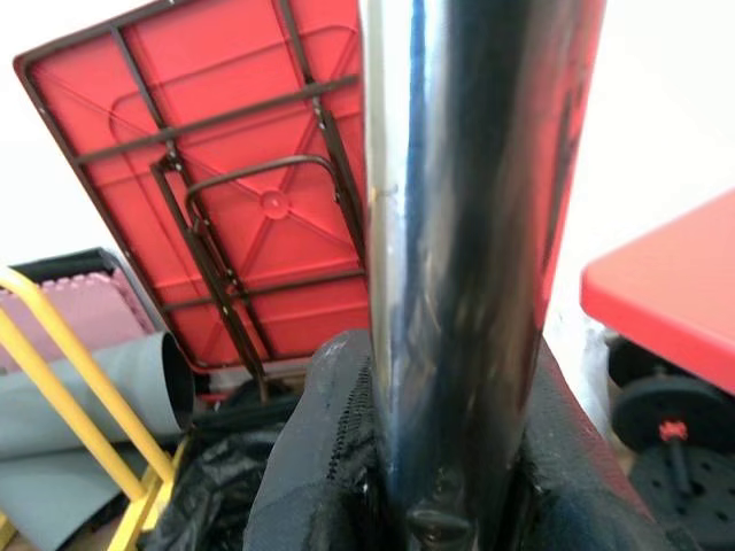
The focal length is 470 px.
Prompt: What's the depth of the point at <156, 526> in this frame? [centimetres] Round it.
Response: 86 centimetres.

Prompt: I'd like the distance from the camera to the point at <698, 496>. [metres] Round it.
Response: 0.82 metres.

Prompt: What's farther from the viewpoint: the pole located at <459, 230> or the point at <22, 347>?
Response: The point at <22, 347>.

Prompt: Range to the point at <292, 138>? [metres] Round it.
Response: 0.97 metres.

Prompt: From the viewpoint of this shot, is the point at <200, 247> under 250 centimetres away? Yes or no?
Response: Yes.

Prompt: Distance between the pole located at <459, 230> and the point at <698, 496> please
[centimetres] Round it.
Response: 105 centimetres.

